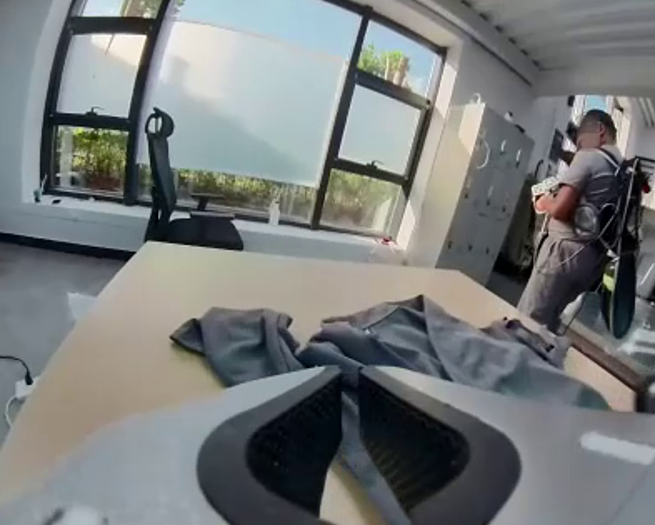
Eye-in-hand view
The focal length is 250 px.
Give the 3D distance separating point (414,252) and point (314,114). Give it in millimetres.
1563

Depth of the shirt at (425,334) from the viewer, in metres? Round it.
0.43

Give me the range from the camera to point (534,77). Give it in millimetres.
1885

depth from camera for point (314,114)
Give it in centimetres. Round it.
197

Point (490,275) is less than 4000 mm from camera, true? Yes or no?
yes

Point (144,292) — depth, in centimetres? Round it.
38

